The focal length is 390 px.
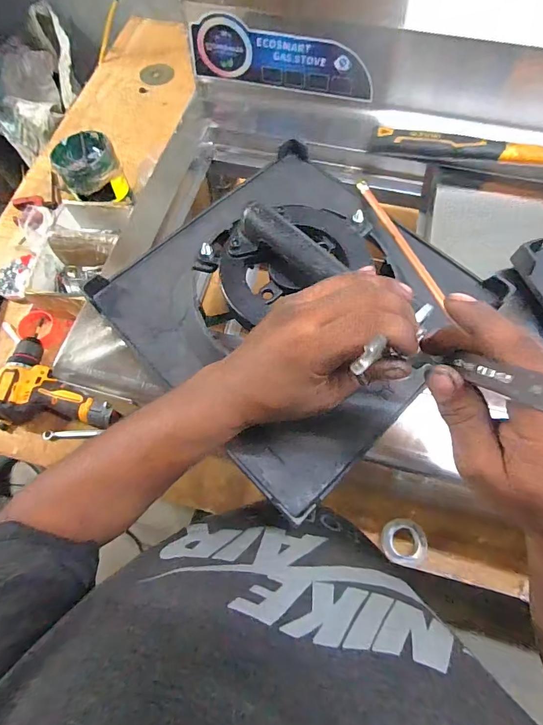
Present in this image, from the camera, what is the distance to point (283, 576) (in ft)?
0.933

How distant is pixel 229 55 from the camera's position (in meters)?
0.489

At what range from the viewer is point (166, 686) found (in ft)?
0.622

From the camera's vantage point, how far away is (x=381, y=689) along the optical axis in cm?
20.5

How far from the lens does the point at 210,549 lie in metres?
0.311

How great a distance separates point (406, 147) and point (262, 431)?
0.377 meters

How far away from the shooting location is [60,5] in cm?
108.9

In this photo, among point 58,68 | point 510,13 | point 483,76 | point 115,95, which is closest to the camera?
point 510,13

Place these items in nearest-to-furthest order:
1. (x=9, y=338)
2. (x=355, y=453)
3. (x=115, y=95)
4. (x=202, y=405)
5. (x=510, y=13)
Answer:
(x=202, y=405)
(x=355, y=453)
(x=510, y=13)
(x=9, y=338)
(x=115, y=95)

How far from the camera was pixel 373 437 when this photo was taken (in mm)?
334

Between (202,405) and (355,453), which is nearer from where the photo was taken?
(202,405)

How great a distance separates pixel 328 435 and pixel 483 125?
484 mm

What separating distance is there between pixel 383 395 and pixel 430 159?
31.1cm

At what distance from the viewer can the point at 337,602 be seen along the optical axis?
266 millimetres

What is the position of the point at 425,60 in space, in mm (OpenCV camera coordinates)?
(190, -372, 479)

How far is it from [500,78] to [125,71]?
94.7 cm

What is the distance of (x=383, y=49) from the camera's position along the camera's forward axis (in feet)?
1.546

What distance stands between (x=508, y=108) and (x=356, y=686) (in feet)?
2.084

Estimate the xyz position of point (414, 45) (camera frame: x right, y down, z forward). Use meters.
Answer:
(0.171, -0.380, 0.466)

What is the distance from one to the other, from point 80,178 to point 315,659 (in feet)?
2.642

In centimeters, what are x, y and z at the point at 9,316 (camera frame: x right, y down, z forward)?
(-50.5, -8.8, 75.4)

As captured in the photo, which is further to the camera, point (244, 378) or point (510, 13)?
point (510, 13)

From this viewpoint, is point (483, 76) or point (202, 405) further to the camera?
point (483, 76)
